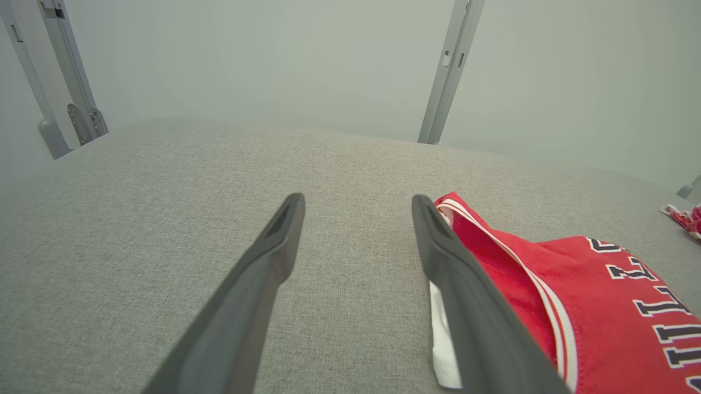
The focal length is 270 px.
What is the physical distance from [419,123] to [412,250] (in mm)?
611

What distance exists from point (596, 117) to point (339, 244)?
0.95 meters

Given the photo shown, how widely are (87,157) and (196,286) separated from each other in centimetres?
28.2

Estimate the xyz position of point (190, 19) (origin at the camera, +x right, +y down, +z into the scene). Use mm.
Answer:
(-395, -421, 639)

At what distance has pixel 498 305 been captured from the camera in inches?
2.48

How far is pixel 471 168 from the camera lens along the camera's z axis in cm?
41.0

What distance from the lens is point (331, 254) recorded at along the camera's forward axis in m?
0.24

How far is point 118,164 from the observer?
315mm

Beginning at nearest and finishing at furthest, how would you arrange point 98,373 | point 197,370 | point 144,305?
point 197,370, point 98,373, point 144,305

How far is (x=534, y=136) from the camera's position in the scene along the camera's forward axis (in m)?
0.81

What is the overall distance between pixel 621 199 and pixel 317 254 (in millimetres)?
480

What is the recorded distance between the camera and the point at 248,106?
0.76 m

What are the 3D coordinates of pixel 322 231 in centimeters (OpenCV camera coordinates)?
(-2.7, 4.0, 25.6)

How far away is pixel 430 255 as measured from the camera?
0.08 metres

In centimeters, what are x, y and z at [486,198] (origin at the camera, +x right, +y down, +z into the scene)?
(17.2, 1.2, 33.5)

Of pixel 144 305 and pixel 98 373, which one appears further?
pixel 144 305

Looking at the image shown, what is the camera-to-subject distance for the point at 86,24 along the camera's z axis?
2.078ft

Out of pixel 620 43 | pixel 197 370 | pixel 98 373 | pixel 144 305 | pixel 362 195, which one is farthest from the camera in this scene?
pixel 620 43

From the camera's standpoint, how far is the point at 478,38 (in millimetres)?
669

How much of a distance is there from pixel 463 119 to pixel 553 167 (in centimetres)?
36.4

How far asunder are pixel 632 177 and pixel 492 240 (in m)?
0.56

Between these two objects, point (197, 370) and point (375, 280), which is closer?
point (197, 370)
